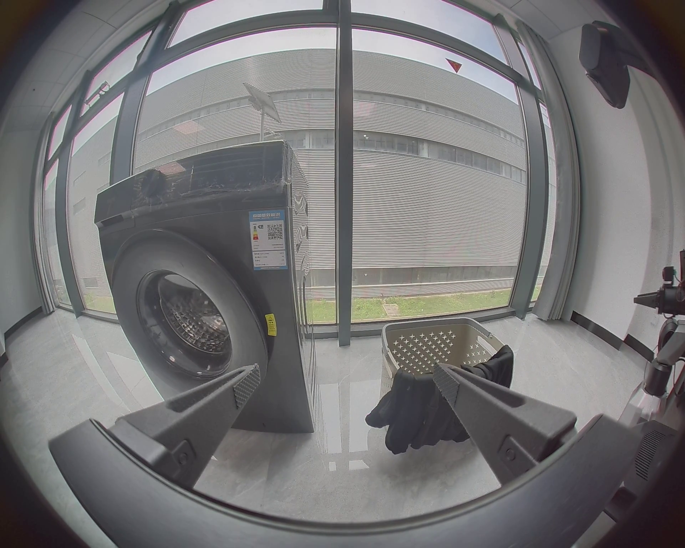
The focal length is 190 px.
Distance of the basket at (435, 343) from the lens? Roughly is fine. 63 centimetres.
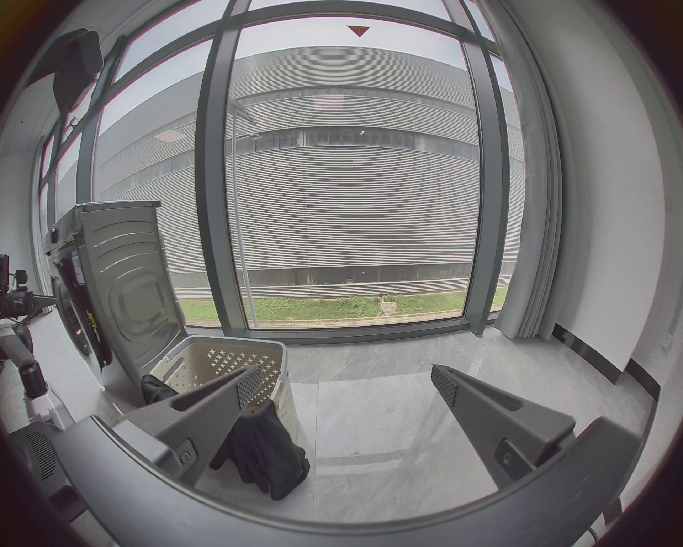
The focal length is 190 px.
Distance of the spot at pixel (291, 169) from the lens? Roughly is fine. 80 centimetres.
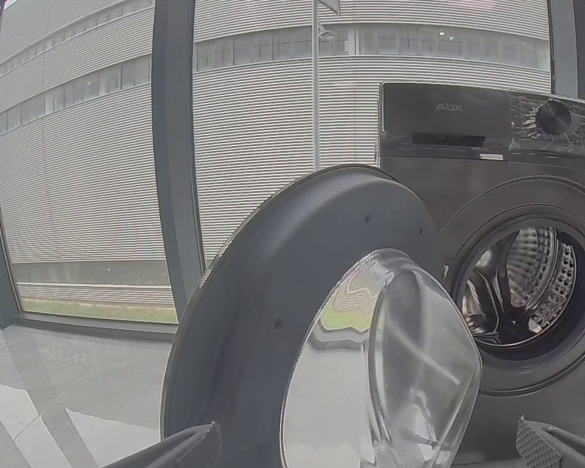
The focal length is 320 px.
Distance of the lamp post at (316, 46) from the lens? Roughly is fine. 107 centimetres.
